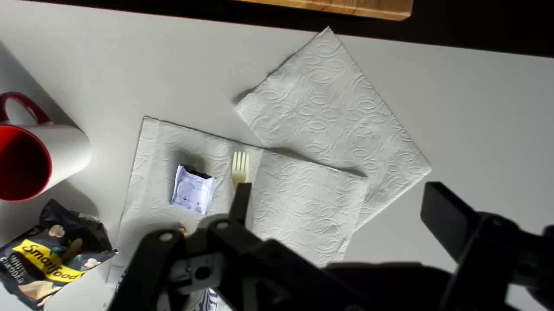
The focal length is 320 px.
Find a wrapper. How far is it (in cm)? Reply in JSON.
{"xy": [192, 190], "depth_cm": 46.9}
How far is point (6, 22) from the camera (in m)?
0.428
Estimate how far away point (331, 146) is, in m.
0.491
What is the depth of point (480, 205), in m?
0.529
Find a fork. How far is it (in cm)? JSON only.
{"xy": [240, 166], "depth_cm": 48.4}
